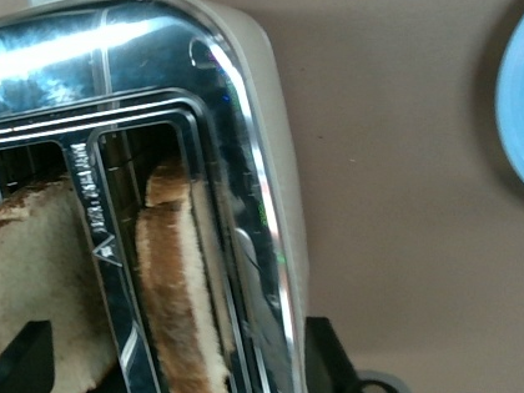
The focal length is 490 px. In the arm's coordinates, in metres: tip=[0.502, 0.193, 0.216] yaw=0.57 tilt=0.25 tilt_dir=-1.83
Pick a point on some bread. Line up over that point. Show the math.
Bread: pixel (175, 292)
Going straight down, the gripper lands at: (195, 297)
Gap right in the picture ≈ -0.007 m
Gap up in the picture ≈ 0.003 m
Picture right, in the arm's axes = (cos(yaw), sin(yaw)) = (cos(0.57), sin(0.57)) = (0.842, 0.540)
Picture up, in the arm's axes = (-sin(yaw), cos(yaw)) = (-0.540, 0.842)
Move = gap right · picture right + gap up · picture up = -0.007 · (0.842, 0.540) + 0.003 · (-0.540, 0.842) = (-0.008, -0.001) m
New position = tip + move = (0.502, 0.193) + (-0.008, -0.001) = (0.494, 0.192) m
Length of the move = √((-0.008)² + (-0.001)²) = 0.008 m
Lined up to begin with (within 0.02 m)? 0.008 < 0.02, so yes
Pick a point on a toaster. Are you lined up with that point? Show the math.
Toaster: pixel (86, 86)
Going straight down, the gripper lands at: (195, 297)
Gap right in the picture ≈ -0.049 m
Gap up in the picture ≈ 0.078 m
Picture right, in the arm's axes = (cos(yaw), sin(yaw)) = (cos(0.57), sin(0.57)) = (0.842, 0.540)
Picture up, in the arm's axes = (-sin(yaw), cos(yaw)) = (-0.540, 0.842)
Move = gap right · picture right + gap up · picture up = -0.049 · (0.842, 0.540) + 0.078 · (-0.540, 0.842) = (-0.083, 0.039) m
New position = tip + move = (0.502, 0.193) + (-0.083, 0.039) = (0.419, 0.232) m
Length of the move = √((-0.083)² + 0.039²) = 0.092 m
Lined up (within 0.02 m)? 0.092 ≥ 0.02, so no
